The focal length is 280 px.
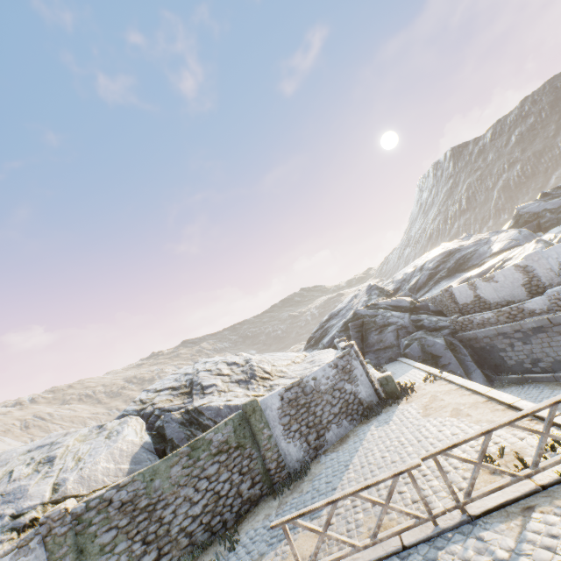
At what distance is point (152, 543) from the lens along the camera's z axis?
846cm

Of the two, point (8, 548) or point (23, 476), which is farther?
point (23, 476)

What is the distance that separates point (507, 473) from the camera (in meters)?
5.58

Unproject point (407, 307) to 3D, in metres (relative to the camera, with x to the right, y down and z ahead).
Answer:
(10.47, 2.21, 23.19)

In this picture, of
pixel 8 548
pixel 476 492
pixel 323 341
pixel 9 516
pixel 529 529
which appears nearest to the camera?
pixel 529 529

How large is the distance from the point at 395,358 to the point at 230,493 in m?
15.3

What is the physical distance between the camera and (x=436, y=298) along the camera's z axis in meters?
22.5

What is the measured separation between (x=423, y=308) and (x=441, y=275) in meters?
8.70

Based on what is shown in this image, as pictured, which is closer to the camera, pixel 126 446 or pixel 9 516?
pixel 9 516

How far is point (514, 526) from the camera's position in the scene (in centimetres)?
493

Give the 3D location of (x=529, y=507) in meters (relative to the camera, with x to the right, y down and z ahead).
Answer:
(4.56, 4.16, 5.14)

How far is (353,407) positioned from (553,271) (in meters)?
13.0

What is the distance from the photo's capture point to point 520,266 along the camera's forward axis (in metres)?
16.0

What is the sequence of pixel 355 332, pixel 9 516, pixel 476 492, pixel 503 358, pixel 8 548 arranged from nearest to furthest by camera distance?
pixel 476 492, pixel 8 548, pixel 9 516, pixel 503 358, pixel 355 332

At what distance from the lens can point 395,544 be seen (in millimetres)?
5629

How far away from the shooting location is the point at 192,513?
9.10 m

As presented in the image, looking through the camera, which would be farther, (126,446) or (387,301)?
(387,301)

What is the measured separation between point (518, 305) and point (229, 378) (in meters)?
18.3

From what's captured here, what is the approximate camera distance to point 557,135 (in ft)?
261

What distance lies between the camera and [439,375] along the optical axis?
43.7 ft

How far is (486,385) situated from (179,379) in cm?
2067

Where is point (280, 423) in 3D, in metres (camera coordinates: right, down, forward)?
(-0.02, 5.78, 11.30)

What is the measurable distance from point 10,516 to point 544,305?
935 inches
